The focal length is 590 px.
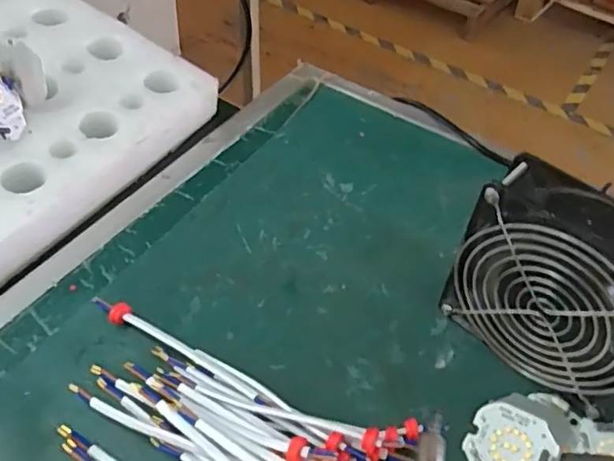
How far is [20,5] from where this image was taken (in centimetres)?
51.7

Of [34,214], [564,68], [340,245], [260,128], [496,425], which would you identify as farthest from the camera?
[564,68]

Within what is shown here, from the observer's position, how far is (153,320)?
375mm

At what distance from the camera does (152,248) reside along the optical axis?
1.376 ft

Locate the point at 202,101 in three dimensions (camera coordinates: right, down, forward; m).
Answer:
(-0.086, -0.107, 0.493)

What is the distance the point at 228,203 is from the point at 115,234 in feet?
0.276

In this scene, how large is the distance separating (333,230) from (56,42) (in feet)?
0.923

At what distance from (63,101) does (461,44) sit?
1.853 metres

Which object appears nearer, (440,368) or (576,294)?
(576,294)

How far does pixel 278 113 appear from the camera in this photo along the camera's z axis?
0.531 meters

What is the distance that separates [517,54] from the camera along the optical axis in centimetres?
204.3

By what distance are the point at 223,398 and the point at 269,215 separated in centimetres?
15.7

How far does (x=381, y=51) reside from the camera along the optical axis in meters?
2.036

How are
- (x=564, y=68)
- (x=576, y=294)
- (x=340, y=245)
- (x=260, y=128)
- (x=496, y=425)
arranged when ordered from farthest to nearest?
1. (x=564, y=68)
2. (x=260, y=128)
3. (x=340, y=245)
4. (x=496, y=425)
5. (x=576, y=294)

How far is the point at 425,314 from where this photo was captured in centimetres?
39.0

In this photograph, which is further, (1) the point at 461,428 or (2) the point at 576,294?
(1) the point at 461,428

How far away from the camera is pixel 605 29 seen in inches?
87.78

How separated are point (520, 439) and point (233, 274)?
207mm

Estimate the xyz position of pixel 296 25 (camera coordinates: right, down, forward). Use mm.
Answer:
(-36, -739, 2134)

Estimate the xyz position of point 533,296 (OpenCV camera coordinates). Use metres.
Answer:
(0.127, 0.037, 0.325)

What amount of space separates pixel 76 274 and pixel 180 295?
7.1 centimetres

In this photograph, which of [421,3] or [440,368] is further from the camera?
[421,3]

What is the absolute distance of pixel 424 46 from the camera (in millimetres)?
2116
